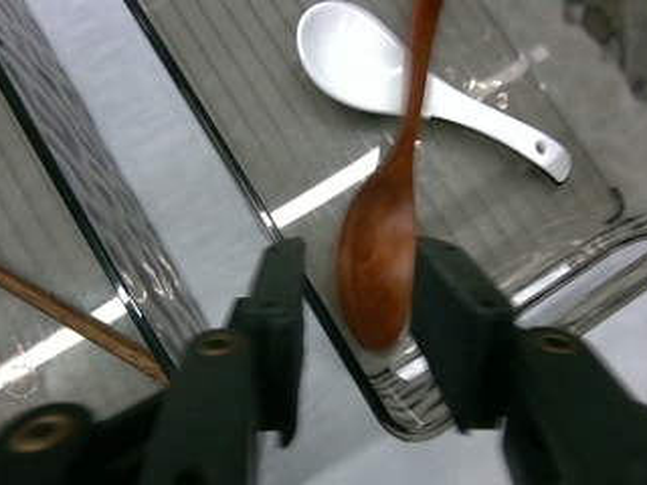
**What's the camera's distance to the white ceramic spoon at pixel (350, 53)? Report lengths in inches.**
7.3 inches

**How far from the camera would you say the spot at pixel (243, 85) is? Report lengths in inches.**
7.9 inches

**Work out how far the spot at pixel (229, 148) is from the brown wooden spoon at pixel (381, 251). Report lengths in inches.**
3.2 inches

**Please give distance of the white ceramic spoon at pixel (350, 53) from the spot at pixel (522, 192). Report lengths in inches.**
3.9 inches

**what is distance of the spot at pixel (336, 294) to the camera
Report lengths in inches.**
7.4 inches

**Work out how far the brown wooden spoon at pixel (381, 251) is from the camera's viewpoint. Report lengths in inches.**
7.2 inches

